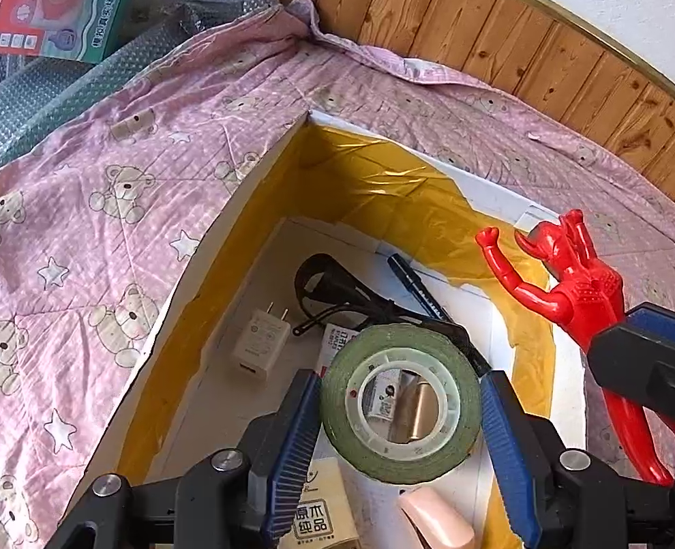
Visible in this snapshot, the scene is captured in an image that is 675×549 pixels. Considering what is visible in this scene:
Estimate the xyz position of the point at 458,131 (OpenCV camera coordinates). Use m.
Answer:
(0.168, -0.204, 0.554)

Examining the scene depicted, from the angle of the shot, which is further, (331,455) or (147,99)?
(147,99)

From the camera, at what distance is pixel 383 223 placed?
364mm

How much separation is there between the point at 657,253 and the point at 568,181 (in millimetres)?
205

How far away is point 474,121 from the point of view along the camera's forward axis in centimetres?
58.9

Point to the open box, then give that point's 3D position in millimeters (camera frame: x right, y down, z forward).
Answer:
[208,247], at (-71, -15, 221)

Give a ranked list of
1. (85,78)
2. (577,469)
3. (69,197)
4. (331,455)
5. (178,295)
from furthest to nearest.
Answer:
(85,78), (69,197), (331,455), (178,295), (577,469)

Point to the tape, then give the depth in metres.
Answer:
(401, 414), 0.117 metres

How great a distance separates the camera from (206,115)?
1.500 ft

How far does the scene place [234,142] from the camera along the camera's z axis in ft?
1.362

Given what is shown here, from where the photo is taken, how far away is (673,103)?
472 mm

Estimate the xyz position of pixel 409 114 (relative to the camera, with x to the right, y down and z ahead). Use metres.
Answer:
(0.094, -0.220, 0.541)

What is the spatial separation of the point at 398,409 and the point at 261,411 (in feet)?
0.615

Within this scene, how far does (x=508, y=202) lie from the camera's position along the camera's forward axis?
0.308m

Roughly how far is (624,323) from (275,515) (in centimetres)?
9.7

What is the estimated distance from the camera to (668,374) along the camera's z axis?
7.5 centimetres

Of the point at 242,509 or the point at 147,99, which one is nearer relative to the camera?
the point at 242,509

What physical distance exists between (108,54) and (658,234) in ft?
3.095

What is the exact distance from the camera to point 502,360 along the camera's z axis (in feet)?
1.106
